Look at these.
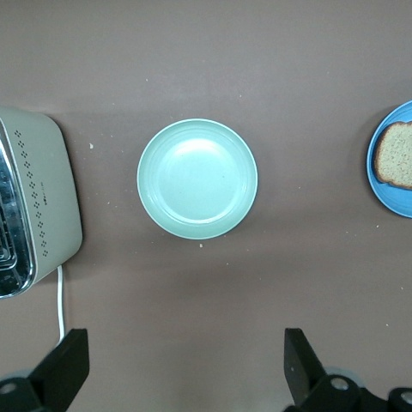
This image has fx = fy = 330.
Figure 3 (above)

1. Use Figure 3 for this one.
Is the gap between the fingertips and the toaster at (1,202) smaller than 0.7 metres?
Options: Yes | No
Yes
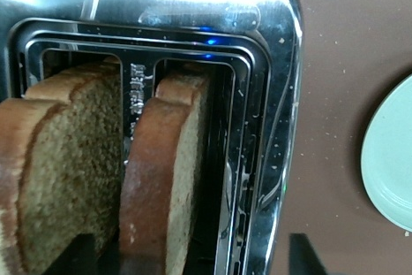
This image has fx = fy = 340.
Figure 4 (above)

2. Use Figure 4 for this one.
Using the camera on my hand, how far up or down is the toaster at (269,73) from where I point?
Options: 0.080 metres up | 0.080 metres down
0.080 metres up
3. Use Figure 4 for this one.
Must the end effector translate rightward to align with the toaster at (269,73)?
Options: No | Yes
Yes
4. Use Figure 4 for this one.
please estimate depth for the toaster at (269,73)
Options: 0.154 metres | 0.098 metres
0.154 metres
